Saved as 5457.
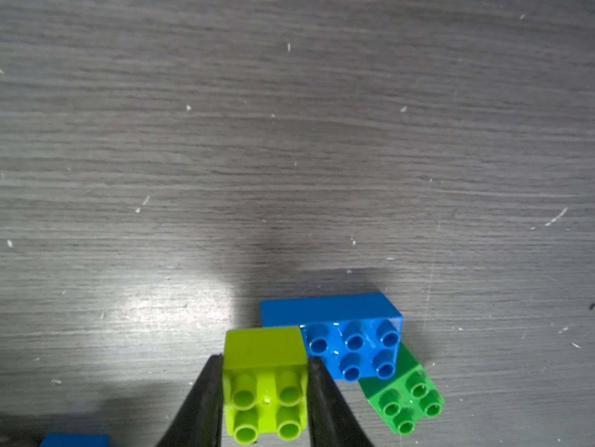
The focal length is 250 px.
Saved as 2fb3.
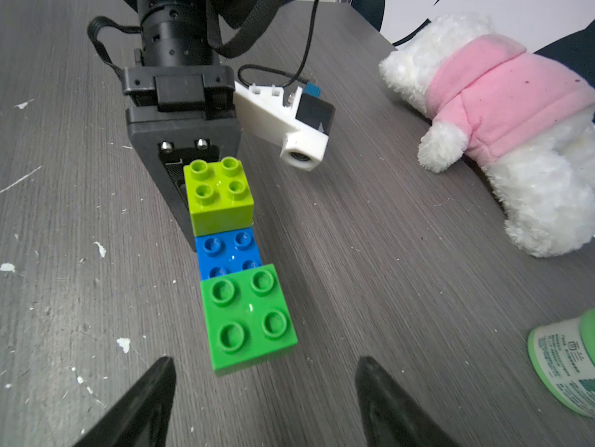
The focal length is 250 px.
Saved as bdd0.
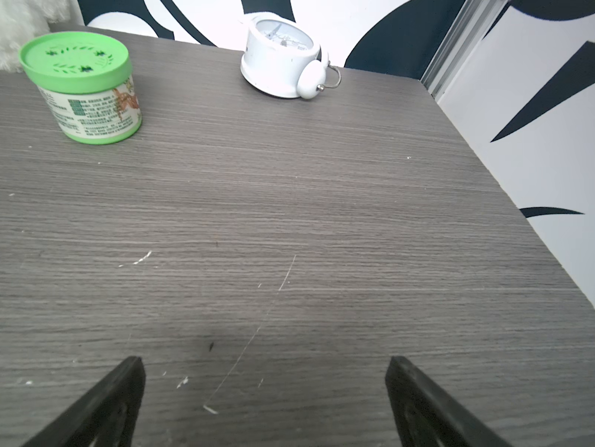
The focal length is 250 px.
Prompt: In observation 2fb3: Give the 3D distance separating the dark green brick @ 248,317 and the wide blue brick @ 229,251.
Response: 42 mm

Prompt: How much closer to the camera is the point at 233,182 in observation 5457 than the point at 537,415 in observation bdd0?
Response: 53 mm

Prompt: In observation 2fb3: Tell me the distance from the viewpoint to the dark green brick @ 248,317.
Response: 92 mm

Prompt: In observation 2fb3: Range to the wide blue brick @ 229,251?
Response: 126 mm

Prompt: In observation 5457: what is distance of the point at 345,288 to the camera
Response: 130 mm

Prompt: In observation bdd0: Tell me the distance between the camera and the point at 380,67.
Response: 442 mm

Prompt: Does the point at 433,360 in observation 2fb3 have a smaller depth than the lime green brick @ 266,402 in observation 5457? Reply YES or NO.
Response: NO

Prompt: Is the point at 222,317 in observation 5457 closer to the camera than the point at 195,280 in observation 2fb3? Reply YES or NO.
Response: YES

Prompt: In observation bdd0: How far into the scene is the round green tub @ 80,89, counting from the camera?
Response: 158 mm

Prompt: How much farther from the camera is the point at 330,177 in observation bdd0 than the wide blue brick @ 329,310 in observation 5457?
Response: 121 mm

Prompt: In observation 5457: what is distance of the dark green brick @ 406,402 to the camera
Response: 132 mm

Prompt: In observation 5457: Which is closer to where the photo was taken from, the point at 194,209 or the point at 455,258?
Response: The point at 194,209

